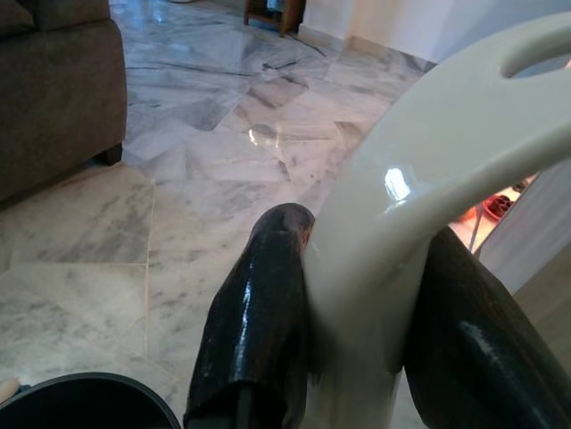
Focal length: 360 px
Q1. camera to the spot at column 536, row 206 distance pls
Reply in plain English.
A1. The camera is 84.3 cm from the spot at column 536, row 206.

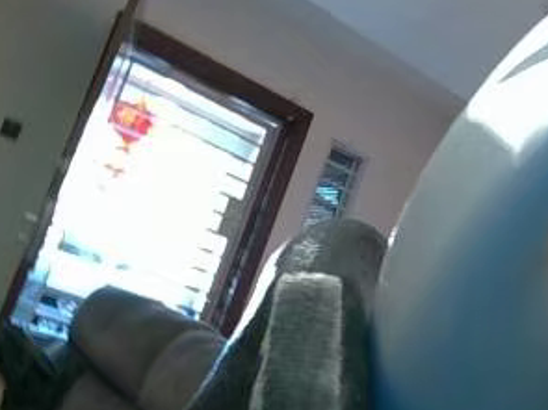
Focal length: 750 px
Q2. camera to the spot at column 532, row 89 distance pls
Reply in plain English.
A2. The camera is 6.2 cm from the spot at column 532, row 89.

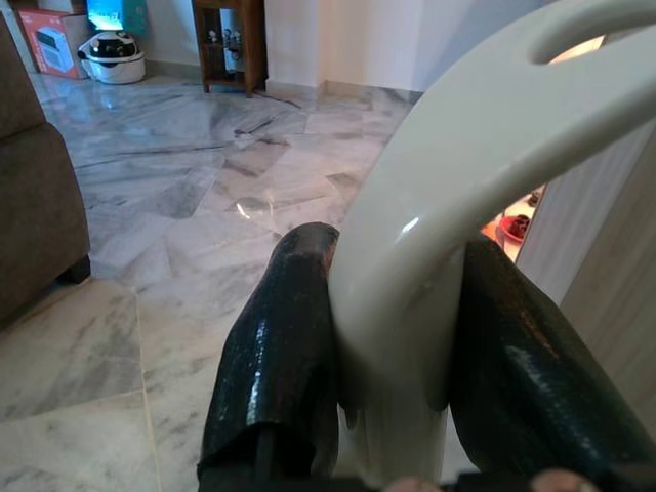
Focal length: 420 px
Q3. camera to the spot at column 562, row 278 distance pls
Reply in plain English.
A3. The camera is 74.9 cm from the spot at column 562, row 278.

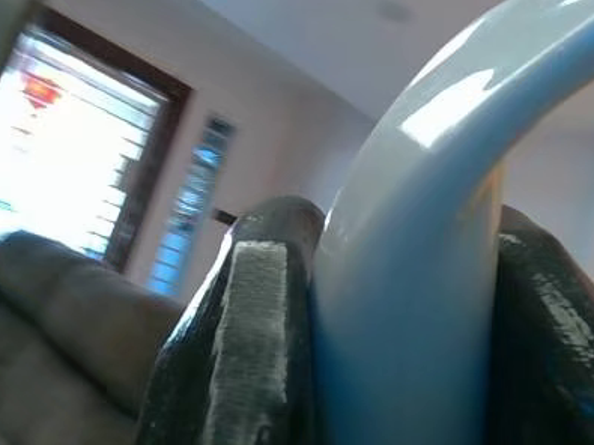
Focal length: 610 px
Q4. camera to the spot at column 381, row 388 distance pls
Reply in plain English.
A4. The camera is 6.5 cm from the spot at column 381, row 388.

